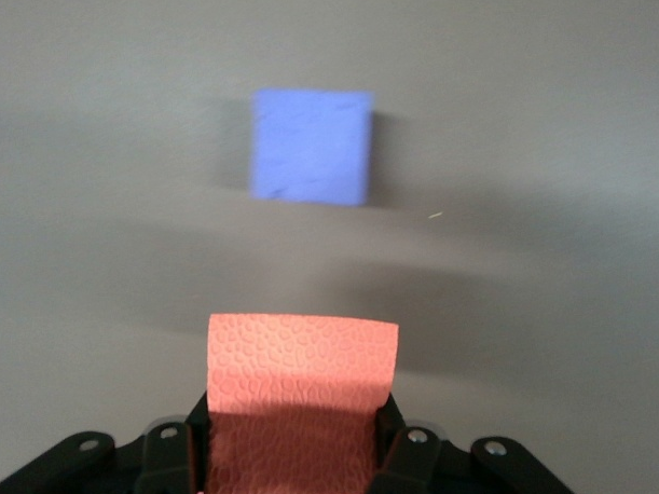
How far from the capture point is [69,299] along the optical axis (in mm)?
321

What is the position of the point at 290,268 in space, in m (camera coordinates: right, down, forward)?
(-0.028, 0.015, 0.301)

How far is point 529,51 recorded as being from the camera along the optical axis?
26.0 cm

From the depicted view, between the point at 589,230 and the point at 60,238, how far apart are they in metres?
0.378

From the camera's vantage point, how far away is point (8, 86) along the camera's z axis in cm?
29.1

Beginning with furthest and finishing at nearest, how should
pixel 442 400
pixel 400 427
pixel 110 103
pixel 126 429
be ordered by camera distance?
pixel 126 429, pixel 442 400, pixel 110 103, pixel 400 427

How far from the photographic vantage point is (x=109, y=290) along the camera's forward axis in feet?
1.039

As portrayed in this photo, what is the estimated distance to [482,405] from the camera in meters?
0.310

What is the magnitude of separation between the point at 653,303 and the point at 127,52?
0.396m

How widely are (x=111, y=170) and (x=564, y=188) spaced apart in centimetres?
31.2

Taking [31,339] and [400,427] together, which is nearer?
[400,427]

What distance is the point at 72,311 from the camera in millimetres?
323

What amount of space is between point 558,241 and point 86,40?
34.6 cm

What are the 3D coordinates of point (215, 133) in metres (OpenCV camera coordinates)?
(-0.078, -0.078, 0.286)

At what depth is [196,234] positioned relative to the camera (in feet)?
0.991

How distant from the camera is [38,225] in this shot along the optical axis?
311 mm

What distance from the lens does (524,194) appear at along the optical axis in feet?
0.910

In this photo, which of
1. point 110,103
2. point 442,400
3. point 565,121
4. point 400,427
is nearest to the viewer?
point 400,427

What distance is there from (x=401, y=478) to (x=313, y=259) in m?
0.215

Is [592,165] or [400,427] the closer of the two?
[400,427]

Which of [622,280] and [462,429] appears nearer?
[622,280]

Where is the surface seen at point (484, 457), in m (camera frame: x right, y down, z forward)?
(0.039, 0.053, 0.104)

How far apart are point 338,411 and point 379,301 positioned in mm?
177
